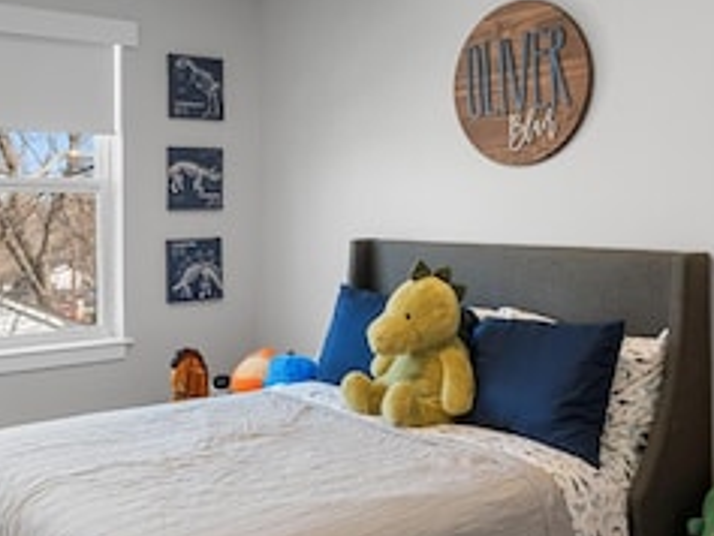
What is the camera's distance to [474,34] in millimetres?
3479

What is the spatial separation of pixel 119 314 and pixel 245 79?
1364 millimetres

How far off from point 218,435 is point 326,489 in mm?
576

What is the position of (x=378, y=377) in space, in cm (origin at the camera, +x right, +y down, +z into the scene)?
(6, 37, 310)

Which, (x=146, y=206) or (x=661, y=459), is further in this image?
(x=146, y=206)

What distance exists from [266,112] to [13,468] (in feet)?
8.66

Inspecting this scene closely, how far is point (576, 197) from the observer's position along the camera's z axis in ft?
10.6

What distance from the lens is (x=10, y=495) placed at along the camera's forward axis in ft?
7.13

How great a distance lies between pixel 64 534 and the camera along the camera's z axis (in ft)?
6.36

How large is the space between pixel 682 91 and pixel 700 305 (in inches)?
26.7

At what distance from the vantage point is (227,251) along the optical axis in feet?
14.7

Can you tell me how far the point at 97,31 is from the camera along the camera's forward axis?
152 inches

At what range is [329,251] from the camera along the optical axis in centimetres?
422

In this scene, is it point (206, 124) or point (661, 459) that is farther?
point (206, 124)

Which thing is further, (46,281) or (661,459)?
(46,281)

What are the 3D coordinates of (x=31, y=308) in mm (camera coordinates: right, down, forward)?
(-1490, 182, 3912)

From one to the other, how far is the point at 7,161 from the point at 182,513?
7.61 feet

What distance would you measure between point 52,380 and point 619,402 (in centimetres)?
241

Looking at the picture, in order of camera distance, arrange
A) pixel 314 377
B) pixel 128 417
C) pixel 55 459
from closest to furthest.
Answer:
1. pixel 55 459
2. pixel 128 417
3. pixel 314 377

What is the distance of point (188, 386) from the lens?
404 cm

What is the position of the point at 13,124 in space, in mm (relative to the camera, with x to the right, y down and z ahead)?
(-1493, -620, 3659)

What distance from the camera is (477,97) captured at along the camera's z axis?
3.49m

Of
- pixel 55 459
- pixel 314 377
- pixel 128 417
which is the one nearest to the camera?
pixel 55 459
